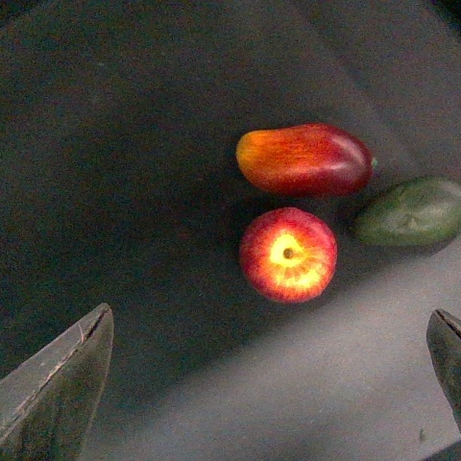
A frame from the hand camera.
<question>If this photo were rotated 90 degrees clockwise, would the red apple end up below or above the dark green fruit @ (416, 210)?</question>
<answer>Above</answer>
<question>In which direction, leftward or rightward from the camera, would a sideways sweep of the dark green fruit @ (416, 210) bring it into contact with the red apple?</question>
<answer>Leftward</answer>
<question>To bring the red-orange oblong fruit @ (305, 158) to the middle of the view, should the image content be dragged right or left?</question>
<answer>Left</answer>
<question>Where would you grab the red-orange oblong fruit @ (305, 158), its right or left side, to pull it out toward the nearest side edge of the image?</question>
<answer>Right</answer>
